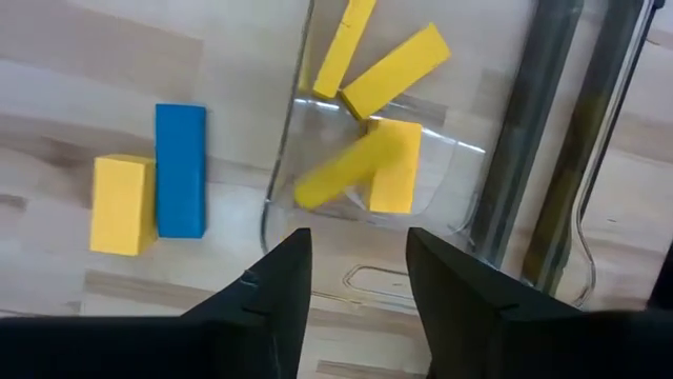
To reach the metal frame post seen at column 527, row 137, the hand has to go right.
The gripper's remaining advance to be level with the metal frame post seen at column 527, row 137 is 6.2 inches.
